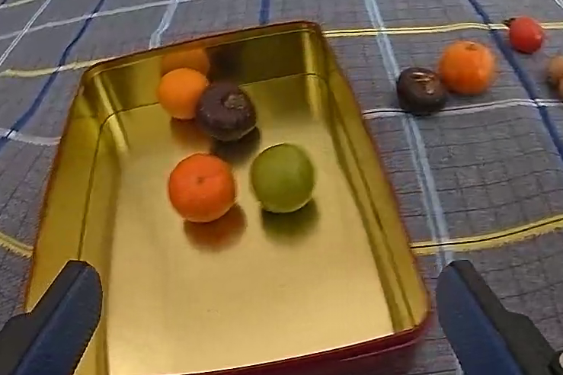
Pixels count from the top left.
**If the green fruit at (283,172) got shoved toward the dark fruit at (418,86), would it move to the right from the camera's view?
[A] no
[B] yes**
[B] yes

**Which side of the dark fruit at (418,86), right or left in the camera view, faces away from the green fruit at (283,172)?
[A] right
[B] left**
[A] right

